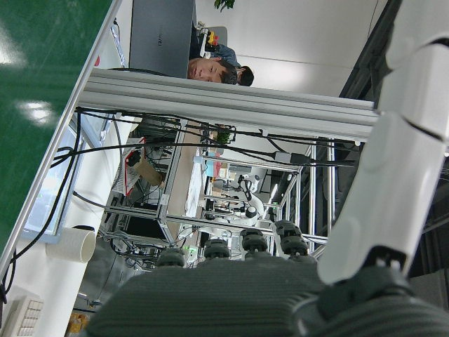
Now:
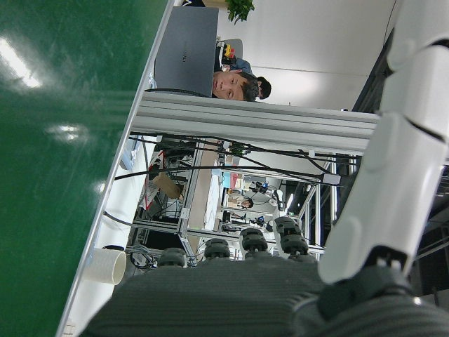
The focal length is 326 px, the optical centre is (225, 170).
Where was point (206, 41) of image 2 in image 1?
[182, 25]
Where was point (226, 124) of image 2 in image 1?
[184, 102]
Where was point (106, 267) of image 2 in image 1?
[75, 246]
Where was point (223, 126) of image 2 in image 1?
[180, 104]
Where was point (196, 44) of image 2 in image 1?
[172, 28]
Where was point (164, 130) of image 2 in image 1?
[123, 107]
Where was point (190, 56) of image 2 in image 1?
[165, 40]
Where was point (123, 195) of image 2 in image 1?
[95, 178]
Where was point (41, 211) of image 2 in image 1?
out of view
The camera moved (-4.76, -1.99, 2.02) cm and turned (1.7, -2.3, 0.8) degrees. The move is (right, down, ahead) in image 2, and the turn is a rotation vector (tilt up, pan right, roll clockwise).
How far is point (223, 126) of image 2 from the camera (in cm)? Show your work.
In image 1: (180, 104)
Lens distortion: small
With the camera's turn undone = (180, 104) rotated by (-1.7, 2.3, -0.8) degrees = (193, 115)
Disparity in x = 193 - 223 = -30 px
Pixels from centre = 193 - 225 = -32 px
Depth = (focal length * move right - pixels from centre * move ahead) / disparity = (326 * (-4.76) - (-32) * 2.02) / (-30) = (-1551.76 - (-64.64)) / (-30) = -1487.12 / (-30) = 49.6 cm
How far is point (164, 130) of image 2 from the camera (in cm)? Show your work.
In image 1: (123, 107)
Lens distortion: small
With the camera's turn undone = (123, 107) rotated by (-1.7, 2.3, -0.8) degrees = (137, 119)
Disparity in x = 137 - 164 = -27 px
Pixels from centre = 137 - 225 = -88 px
Depth = (focal length * move right - pixels from centre * move ahead) / disparity = (326 * (-4.76) - (-88) * 2.02) / (-27) = (-1551.76 - (-177.76)) / (-27) = -1374 / (-27) = 50.9 cm
